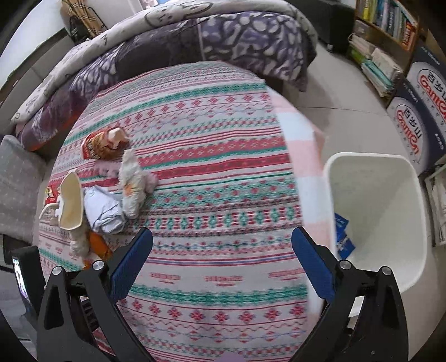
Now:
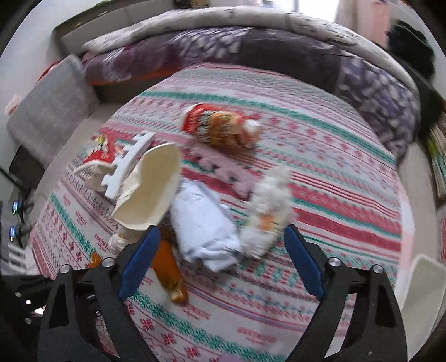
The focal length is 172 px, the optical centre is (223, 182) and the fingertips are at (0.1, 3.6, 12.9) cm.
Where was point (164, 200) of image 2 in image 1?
[81, 205]
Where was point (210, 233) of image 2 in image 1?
[100, 210]
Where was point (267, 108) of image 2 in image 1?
[133, 110]
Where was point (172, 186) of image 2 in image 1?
[81, 195]
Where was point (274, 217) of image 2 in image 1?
[131, 184]
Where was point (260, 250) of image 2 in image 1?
[132, 209]
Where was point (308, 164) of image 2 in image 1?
[165, 134]
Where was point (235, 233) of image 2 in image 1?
[117, 205]
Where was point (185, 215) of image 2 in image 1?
[88, 207]
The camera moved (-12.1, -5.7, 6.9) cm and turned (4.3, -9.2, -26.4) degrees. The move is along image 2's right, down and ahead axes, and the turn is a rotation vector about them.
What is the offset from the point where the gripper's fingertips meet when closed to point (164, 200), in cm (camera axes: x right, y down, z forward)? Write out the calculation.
Match in image 1: (81, 205)
Lens distortion: too large to triangulate
Depth by eye ≈ 14.8 cm
Right of the camera ≈ -5.2 cm
Down from the camera ≈ 1.7 cm
Offset = (right, down, depth) − fingertips = (-5.2, 1.7, 14.8) − (0.1, 3.6, 12.9) = (-5.3, -1.9, 1.9) cm
Between the fingers? no
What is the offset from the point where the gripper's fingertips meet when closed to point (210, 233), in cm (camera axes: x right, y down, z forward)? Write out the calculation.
Match in image 1: (100, 210)
Lens distortion: too large to triangulate
Depth by eye ≈ 13.1 cm
Right of the camera = (x − centre x) × depth / focal length = (210 − 223) × 13.1 / 172 = -1.0 cm
Down from the camera = (y − centre y) × depth / focal length = (233 − 182) × 13.1 / 172 = 3.9 cm
Offset = (right, down, depth) − fingertips = (-1.0, 3.9, 13.1) − (0.1, 3.6, 12.9) = (-1.1, 0.3, 0.2) cm
Between the fingers? yes
